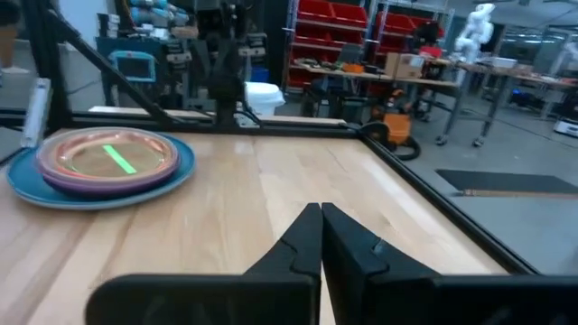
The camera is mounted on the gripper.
**Need the closer of the point at (121, 54) and the point at (20, 145) to the camera.**
the point at (20, 145)

**Report the depth value at the point at (465, 66).**
3146 millimeters

**What is the depth value of the point at (50, 152)?**
410 millimeters

**which is deeper the point at (525, 273) or the point at (515, 54)**
the point at (515, 54)

**For this image, is the point at (431, 265) less than 700 millimeters away from the camera? (Y/N)**
Y

**distance the point at (50, 152) and the point at (525, 273)**
658 millimeters

**What's the distance between the point at (121, 54) and the point at (515, 54)?**
5679 millimeters

